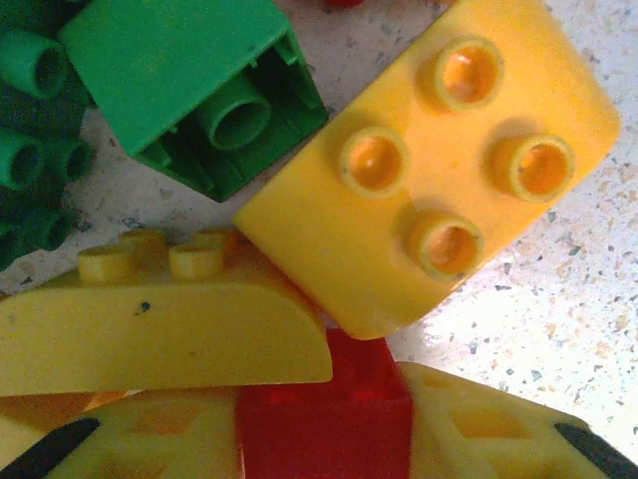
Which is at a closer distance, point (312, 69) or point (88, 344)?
point (88, 344)

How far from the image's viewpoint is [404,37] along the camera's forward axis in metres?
0.09

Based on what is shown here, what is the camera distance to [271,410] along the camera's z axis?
6.9 cm

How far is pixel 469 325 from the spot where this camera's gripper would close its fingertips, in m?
0.04

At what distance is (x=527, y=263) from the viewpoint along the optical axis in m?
0.10

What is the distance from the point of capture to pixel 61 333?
2.53 inches

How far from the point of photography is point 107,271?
6.5 centimetres

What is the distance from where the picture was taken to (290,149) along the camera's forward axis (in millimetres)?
89

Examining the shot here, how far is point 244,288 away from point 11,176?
43 mm

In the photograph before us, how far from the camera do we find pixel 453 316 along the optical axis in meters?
0.10

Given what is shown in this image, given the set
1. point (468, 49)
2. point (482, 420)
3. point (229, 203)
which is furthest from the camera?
point (229, 203)

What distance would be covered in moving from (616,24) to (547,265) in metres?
0.06

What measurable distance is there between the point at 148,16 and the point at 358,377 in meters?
0.07

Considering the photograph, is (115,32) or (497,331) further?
(497,331)

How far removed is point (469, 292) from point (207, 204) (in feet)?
0.23

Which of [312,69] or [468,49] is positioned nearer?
[468,49]

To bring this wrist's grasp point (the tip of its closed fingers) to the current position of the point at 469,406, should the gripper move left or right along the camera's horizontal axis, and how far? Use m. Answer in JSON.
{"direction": "right", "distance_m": 0.026}

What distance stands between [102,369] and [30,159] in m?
0.04

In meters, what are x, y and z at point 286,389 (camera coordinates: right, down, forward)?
(-0.006, 0.028, 0.073)

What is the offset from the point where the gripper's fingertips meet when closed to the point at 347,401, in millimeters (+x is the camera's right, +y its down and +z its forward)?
(4, -5, -23)

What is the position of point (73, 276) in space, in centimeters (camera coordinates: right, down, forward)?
(-4.5, 0.7, 7.0)

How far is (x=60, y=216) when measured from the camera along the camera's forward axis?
0.267 ft

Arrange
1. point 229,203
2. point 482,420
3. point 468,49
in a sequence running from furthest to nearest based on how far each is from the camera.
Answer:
point 229,203 > point 482,420 > point 468,49

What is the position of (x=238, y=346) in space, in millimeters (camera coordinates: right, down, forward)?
(-14, 18, 66)

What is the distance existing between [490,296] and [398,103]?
0.07 meters

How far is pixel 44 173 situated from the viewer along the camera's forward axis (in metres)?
0.08
